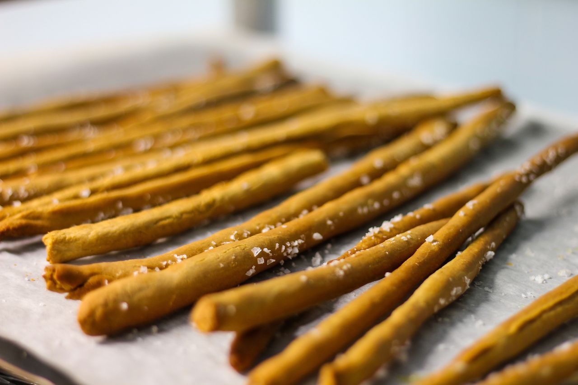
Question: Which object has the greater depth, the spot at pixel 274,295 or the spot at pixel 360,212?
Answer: spot at pixel 360,212

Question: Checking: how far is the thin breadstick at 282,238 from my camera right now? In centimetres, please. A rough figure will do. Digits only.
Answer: 31

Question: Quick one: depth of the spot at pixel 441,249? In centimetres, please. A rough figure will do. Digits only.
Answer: 30

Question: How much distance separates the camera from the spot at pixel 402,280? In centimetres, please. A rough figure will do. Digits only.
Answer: 29

